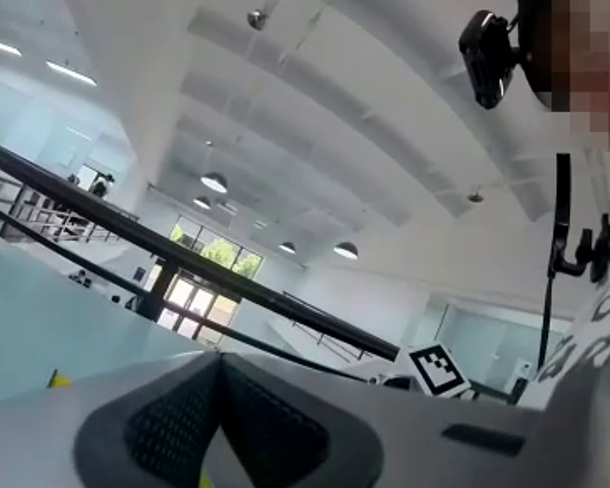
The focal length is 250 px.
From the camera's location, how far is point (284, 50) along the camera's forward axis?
2.911 m

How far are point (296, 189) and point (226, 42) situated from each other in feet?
12.047

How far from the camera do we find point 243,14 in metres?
2.378

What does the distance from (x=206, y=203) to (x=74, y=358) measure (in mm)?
6371

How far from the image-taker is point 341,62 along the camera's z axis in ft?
9.547

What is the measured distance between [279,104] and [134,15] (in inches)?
103.41

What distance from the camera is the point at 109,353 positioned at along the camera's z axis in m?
0.409

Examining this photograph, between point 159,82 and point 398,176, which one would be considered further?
point 398,176

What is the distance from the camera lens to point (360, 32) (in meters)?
2.380

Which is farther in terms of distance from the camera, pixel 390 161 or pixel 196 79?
pixel 390 161

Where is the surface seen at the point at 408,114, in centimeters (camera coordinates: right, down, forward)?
(153.7, -176.7, 342.6)

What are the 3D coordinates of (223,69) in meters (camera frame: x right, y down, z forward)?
(-1.116, -2.779, 3.343)

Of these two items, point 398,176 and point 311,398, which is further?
point 398,176

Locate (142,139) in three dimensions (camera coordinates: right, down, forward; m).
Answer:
(-2.884, -1.996, 3.780)

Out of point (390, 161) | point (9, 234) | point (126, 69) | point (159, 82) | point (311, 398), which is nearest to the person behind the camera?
point (311, 398)

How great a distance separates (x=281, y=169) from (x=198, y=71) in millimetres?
2689

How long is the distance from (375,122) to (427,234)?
10.821 ft

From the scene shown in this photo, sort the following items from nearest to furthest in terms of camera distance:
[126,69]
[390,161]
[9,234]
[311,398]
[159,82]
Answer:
[311,398] < [9,234] < [126,69] < [159,82] < [390,161]

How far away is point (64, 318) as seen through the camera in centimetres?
39.7

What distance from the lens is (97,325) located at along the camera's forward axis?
0.480 metres

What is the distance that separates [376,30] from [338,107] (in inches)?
58.97

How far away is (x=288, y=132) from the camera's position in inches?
177.66

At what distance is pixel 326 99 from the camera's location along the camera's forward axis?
11.575 feet
